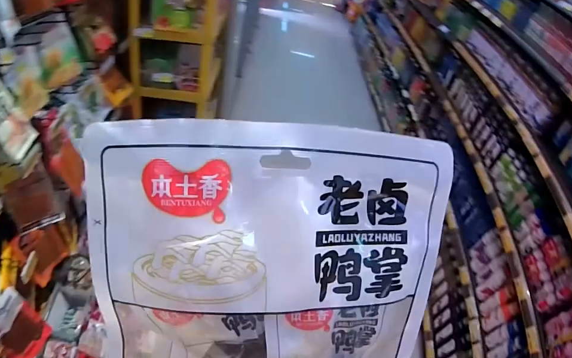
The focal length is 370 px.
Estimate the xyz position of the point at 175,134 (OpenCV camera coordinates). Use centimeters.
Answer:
(-5.0, -2.1, 16.3)

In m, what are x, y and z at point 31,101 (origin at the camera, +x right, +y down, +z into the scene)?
(-0.691, -0.249, 0.831)

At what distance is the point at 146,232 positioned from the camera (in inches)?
6.35

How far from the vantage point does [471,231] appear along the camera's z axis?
1.491m

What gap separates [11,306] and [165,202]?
37.88 inches

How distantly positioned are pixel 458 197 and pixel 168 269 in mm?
1734

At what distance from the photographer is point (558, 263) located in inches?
37.47

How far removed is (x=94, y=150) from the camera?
15.9cm

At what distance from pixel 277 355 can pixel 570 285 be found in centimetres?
116.0

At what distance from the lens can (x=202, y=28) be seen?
4.391 ft

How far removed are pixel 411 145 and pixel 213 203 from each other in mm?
110

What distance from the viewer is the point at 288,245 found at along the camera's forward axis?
0.176 metres

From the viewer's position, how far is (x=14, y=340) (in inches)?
30.62

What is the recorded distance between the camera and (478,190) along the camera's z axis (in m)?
1.536

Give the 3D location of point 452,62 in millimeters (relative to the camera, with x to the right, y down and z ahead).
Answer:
(970, -703, 1904)

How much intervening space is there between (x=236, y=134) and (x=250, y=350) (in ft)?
0.382

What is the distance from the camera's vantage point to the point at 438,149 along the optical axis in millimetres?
198
